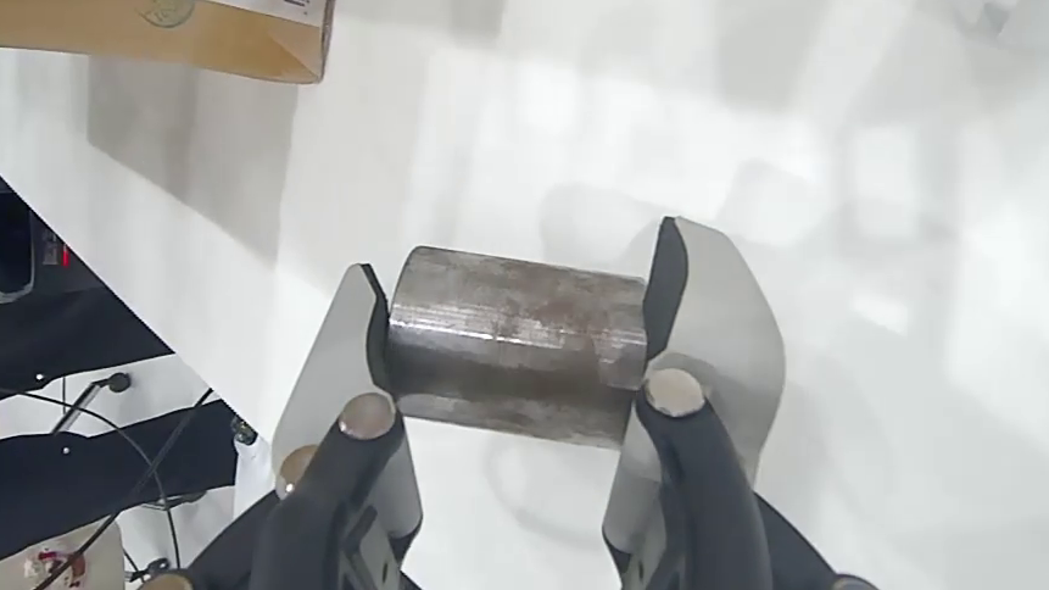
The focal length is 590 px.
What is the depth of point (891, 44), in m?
0.136
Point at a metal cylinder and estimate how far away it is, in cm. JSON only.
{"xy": [512, 346], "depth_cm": 11.2}
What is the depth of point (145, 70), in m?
0.339
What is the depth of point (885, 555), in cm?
15.4
